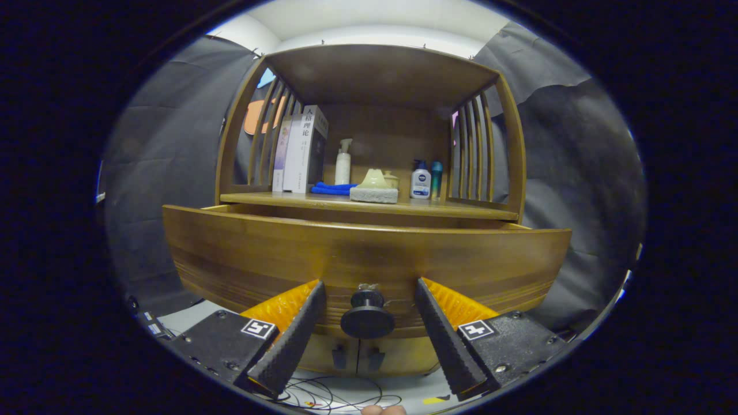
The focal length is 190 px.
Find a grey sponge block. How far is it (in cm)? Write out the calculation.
Location: (362, 195)
Endpoints: (349, 194), (397, 196)
Apparent size = √((397 − 349)² + (196 − 194)²) = 48 px
True size ≈ 7.0 cm
Depth = focal length × true size / apparent size = 190 × 7.0 / 48 = 27.7 cm
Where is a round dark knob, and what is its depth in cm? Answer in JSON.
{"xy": [367, 320], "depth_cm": 10.1}
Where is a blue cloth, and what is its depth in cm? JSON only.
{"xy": [321, 188], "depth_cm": 43.7}
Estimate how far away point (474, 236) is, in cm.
14.2
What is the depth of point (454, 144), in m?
0.54
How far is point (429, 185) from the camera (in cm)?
56.1
